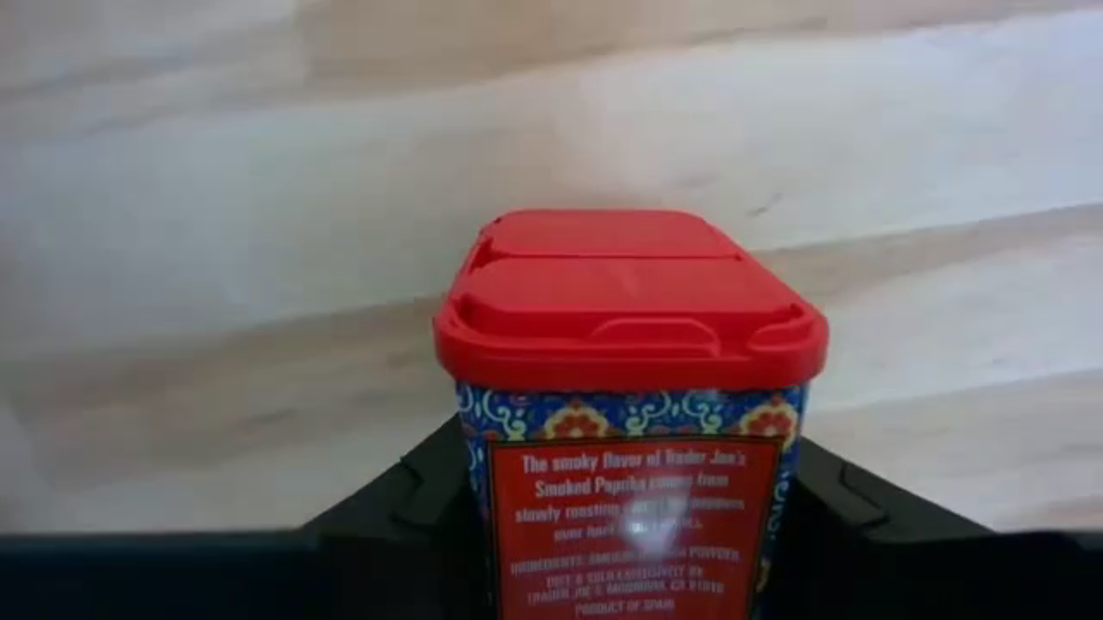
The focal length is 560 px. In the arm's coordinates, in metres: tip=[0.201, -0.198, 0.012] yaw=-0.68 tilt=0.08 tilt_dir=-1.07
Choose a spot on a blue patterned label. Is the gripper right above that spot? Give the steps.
Blue patterned label: pixel (629, 422)
Going straight down, the gripper lands at: (608, 412)
Error right in the picture ≈ -0.005 m (measured parallel to the ground, though from here the point appears right of the landing spot)
Error up in the picture ≈ 0.025 m
Picture right, in the arm's axes = (cos(yaw), sin(yaw)) = (cos(-0.68), sin(-0.68)) = (0.778, -0.629)
Picture up, in the arm's axes = (-sin(yaw), cos(yaw)) = (0.629, 0.778)
Move = error right × picture right + error up × picture up = -0.005 × (0.778, -0.629) + 0.025 × (0.629, 0.778) = (0.012, 0.023) m
New position = tip + move = (0.201, -0.198) + (0.012, 0.023) = (0.213, -0.175) m
Distance to move = √(0.012² + 0.023²) = 0.026 m
Lined up (within 0.02 m)? 0.026 ≥ 0.02, so no
